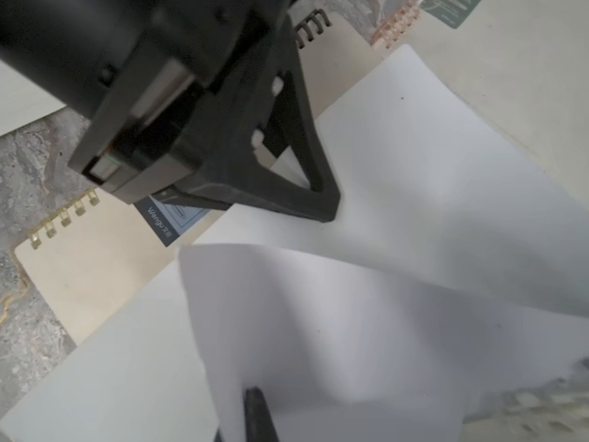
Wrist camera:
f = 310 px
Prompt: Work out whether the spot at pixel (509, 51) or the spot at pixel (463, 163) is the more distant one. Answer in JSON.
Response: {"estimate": "spot at pixel (509, 51)"}

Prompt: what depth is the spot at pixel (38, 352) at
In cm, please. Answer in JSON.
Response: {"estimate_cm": 15.4}

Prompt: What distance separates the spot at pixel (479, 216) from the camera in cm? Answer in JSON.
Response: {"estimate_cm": 17.3}

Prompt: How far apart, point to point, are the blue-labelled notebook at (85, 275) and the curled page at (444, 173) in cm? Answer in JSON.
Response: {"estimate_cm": 20.8}

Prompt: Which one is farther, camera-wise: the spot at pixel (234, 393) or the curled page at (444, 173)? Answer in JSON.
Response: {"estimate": "curled page at (444, 173)"}

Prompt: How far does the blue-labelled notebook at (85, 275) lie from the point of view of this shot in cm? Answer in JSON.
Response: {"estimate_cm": 16.9}

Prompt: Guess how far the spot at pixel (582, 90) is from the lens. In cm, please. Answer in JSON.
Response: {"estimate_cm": 27.9}

